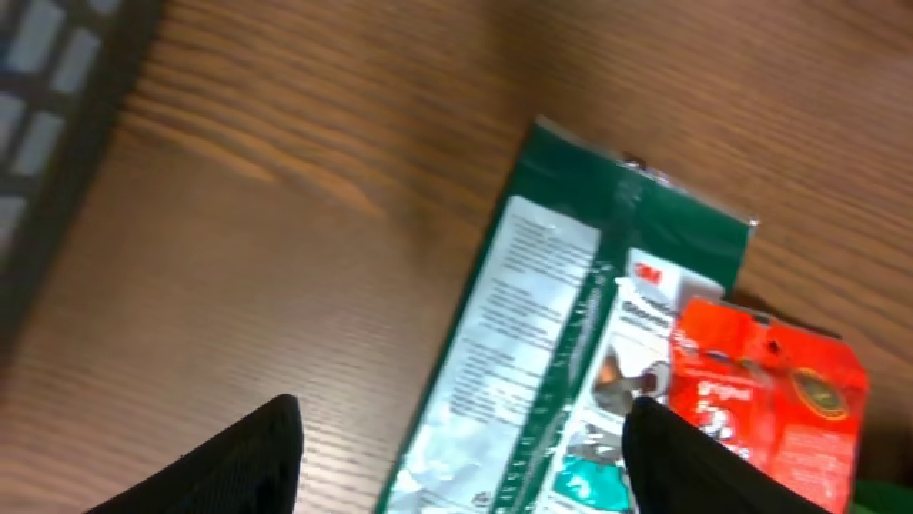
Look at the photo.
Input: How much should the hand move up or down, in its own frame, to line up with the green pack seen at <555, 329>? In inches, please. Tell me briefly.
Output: Move the gripper 2.6 inches down.
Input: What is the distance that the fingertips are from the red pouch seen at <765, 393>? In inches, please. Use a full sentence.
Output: The red pouch seen at <765, 393> lies roughly 8.2 inches from the fingertips.
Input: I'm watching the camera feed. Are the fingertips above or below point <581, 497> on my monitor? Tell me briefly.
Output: In the frame, the fingertips are above point <581, 497>.
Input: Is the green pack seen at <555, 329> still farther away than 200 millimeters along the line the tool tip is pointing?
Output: No
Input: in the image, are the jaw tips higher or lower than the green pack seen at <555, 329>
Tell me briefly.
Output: The jaw tips are lower in the image.
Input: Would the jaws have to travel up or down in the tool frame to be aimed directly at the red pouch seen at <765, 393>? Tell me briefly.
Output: Move down.
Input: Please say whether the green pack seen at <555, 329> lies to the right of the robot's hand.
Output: Yes
